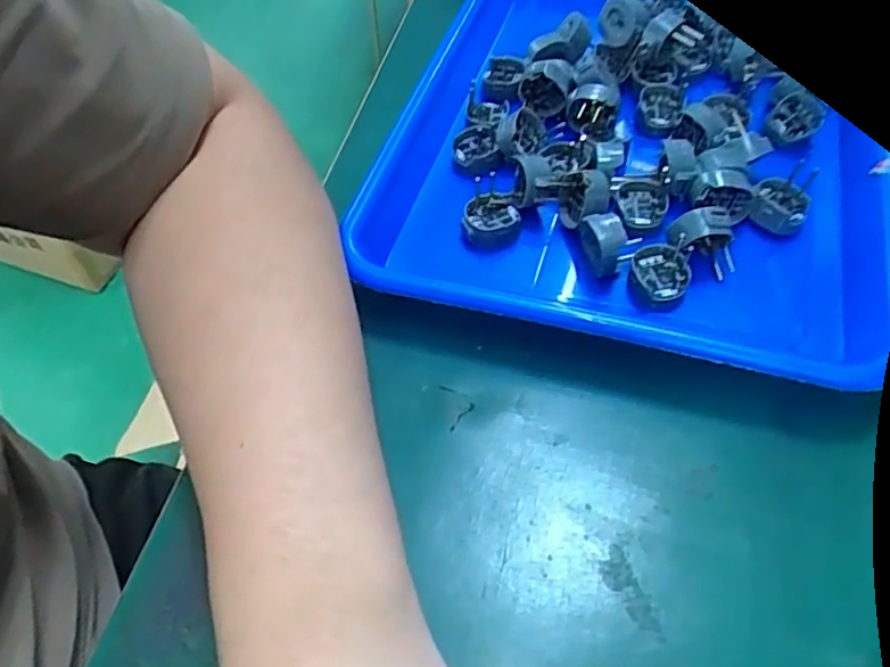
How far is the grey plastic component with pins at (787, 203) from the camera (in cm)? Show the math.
Opposite edges: (801, 160), (782, 237)
True size: about 4.0 cm
Size in pixels = sqrt((801 - 782)^2 + (237 - 160)^2) = 79 px
Focal length: about 690 px
Depth = focal length * true size / size in pixels = 690 * 4.0 / 79 = 34.9 cm
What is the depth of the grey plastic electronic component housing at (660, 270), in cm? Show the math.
Opposite edges: (630, 273), (692, 273)
True size: about 2.9 cm
Size in pixels = 692 - 630 = 62 px
Depth = focal length * true size / size in pixels = 690 * 2.9 / 62 = 32.3 cm
